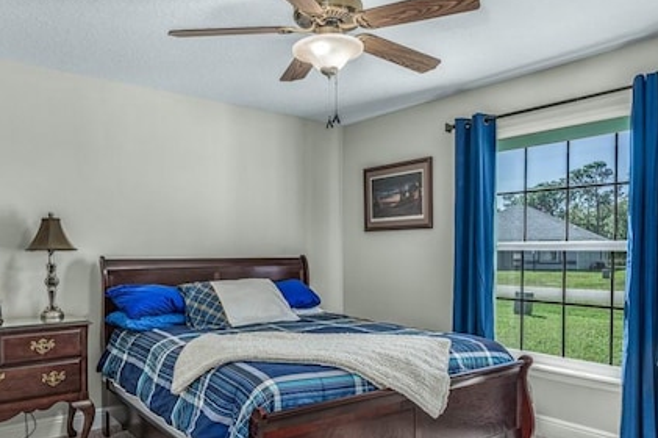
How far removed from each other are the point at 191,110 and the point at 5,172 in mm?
1386

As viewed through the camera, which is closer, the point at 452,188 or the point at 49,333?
the point at 49,333

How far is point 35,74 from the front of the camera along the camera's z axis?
3902 mm

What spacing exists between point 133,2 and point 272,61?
3.34 feet

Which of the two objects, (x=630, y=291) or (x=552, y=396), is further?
(x=552, y=396)

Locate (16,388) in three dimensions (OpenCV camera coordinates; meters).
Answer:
(-1.75, 0.96, 3.21)

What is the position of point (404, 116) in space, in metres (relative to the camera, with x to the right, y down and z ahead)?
(0.65, -0.87, 4.74)

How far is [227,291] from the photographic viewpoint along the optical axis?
3.85m

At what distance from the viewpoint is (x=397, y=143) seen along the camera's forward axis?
4.79m

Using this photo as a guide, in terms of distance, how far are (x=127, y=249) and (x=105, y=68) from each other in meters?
1.28

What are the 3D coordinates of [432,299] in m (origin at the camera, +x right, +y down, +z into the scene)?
(0.84, 0.66, 4.40)

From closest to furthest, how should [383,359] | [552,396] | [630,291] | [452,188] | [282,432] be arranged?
[282,432] → [383,359] → [630,291] → [552,396] → [452,188]

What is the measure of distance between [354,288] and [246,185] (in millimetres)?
1386

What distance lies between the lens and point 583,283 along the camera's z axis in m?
3.48

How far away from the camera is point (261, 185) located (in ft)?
16.1

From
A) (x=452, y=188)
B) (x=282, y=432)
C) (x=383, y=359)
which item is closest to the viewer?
(x=282, y=432)

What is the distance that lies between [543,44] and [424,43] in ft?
2.32

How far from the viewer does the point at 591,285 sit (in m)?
3.44

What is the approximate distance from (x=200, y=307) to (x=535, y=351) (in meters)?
2.34

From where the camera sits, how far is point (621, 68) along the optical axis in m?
3.23

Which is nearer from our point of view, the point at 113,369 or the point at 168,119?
the point at 113,369

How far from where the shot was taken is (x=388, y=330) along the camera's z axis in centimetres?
333

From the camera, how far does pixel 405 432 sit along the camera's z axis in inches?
94.9
